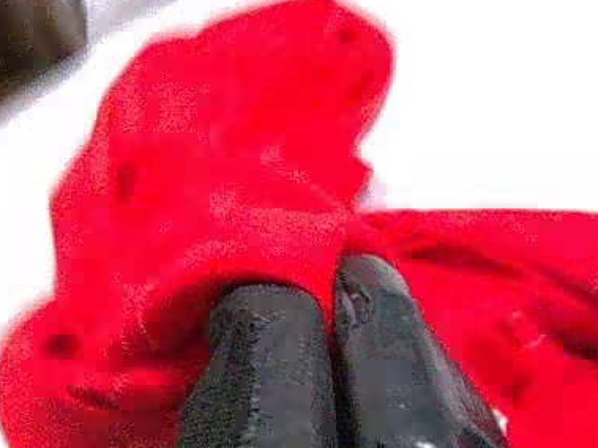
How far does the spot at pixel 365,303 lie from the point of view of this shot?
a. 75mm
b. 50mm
a
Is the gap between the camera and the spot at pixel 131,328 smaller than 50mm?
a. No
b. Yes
a
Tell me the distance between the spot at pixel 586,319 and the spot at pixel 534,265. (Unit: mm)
15mm.
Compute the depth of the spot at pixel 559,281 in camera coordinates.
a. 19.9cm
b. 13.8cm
b
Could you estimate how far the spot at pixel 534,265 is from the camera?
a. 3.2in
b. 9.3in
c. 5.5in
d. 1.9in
c
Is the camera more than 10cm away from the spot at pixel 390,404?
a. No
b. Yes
a
